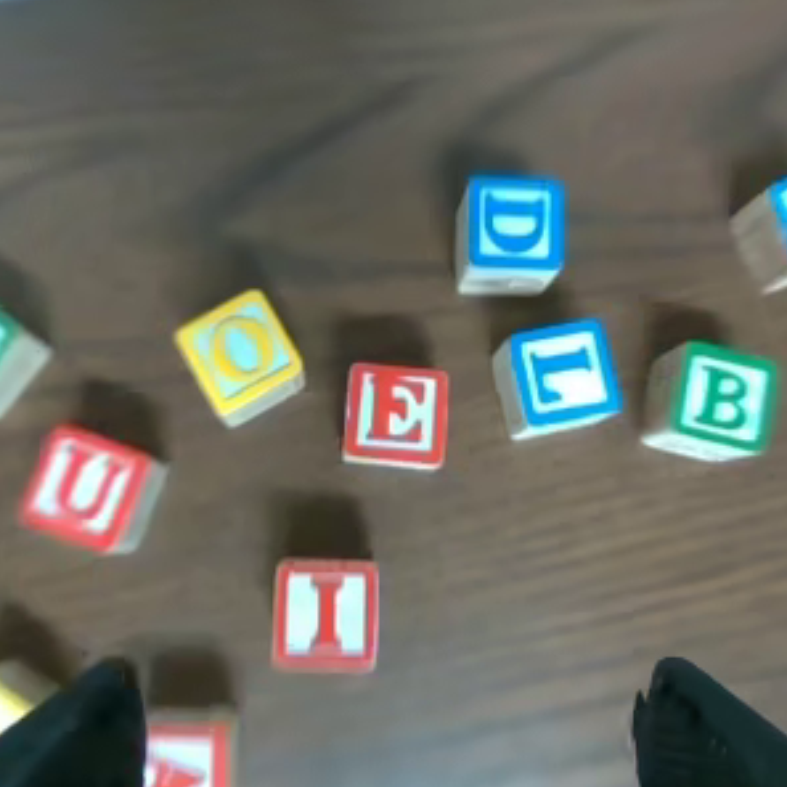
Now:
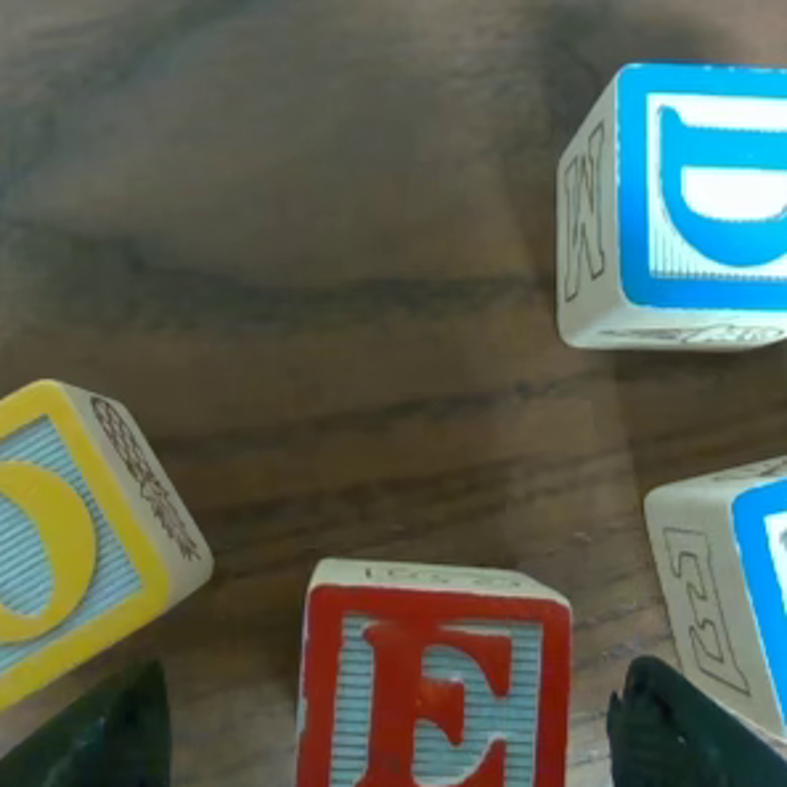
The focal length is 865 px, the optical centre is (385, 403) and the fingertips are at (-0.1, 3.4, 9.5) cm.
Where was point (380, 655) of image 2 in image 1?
[376, 389]
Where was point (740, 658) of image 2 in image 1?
[511, 399]
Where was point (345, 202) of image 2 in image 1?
[365, 231]
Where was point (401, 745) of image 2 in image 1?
[384, 419]
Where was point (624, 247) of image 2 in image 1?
[470, 245]
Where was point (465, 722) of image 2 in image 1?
[407, 411]
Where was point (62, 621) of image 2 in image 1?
[263, 373]
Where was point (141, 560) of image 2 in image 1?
[291, 354]
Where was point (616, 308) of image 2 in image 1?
[468, 269]
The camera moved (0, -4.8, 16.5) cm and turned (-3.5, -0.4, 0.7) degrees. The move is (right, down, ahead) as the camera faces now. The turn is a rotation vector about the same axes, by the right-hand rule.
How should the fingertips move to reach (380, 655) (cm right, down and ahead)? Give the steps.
Match in image 1: (376, 389)
Lens distortion: small
Without the rotation = (376, 389) rotated by (3.5, 0.4, -0.7) degrees = (382, 336)
Disparity in y = 336 − 655 = -319 px
Pixels from centre = 336 − 403 = -67 px
Depth = (focal length × move down − pixels from centre × move ahead) ÷ disparity = (865 × (-4.8) − (-67) × 16.5) ÷ (-319) = (-4152 − (-1105.5)) ÷ (-319) = -3046.5 ÷ (-319) = 9.6 cm
Right of the camera = (x − centre x) × depth ÷ focal length = (380 − 385) × 9.6 ÷ 865 = -0.1 cm
Down from the camera = (y − centre y) × depth ÷ focal length = (655 − 403) × 9.6 ÷ 865 = 2.8 cm
Offset = (right, down, depth) − fingertips = (-0.1, 2.8, 9.6) − (-0.1, 3.4, 9.5) = (0.0, -0.6, 0.1) cm
Would the fingertips close on that exact spot? yes
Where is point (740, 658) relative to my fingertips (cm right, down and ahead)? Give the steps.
Match in image 1: (511, 399)
Lens distortion: small
Without the rotation = (511, 399) rotated by (3.5, 0.4, -0.7) degrees = (517, 344)
Disparity in y = 344 − 658 = -314 px
Pixels from centre = 344 − 403 = -59 px
Depth = (focal length × move down − pixels from centre × move ahead) ÷ disparity = (865 × (-4.8) − (-59) × 16.5) ÷ (-314) = (-4152 − (-973.5)) ÷ (-314) = -3178.5 ÷ (-314) = 10.1 cm
Right of the camera = (x − centre x) × depth ÷ focal length = (740 − 385) × 10.1 ÷ 865 = 4.1 cm
Down from the camera = (y − centre y) × depth ÷ focal length = (658 − 403) × 10.1 ÷ 865 = 3.0 cm
Offset = (right, down, depth) − fingertips = (4.1, 3.0, 10.1) − (-0.1, 3.4, 9.5) = (4.2, -0.4, 0.6) cm
Would the fingertips close on that exact spot? maybe
